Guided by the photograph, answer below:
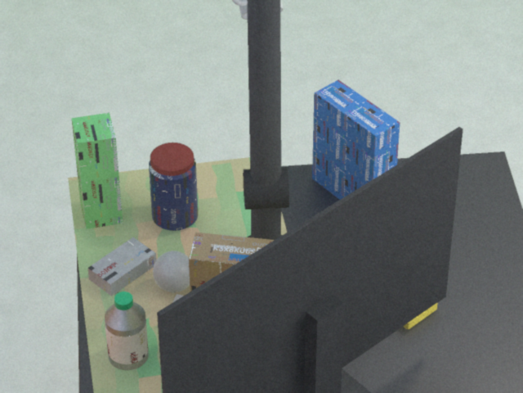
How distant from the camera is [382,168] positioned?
288.5cm

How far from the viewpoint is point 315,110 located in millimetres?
2932

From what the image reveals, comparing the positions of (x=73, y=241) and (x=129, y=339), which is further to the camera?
(x=73, y=241)

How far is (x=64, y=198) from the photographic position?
14.475ft

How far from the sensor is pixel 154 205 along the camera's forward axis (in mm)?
2913

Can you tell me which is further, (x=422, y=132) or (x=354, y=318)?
(x=422, y=132)

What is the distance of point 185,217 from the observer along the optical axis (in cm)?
291.5

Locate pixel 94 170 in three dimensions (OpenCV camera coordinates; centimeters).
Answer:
(-29.2, -4.5, 285.4)

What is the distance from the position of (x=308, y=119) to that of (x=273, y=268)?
2.395m

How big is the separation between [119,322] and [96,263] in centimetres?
23.2

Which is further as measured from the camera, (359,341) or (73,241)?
(73,241)

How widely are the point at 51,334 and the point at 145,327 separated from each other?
1430 mm

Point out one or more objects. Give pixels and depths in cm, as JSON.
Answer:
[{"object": "jar", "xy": [173, 186], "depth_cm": 285.8}]

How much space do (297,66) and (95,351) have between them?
2.247 metres

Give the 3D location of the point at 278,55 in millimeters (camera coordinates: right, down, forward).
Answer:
(27, -224, 2593)

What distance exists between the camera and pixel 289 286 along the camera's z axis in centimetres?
233.8

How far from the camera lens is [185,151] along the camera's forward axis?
2.874 metres

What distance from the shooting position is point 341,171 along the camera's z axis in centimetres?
295.2
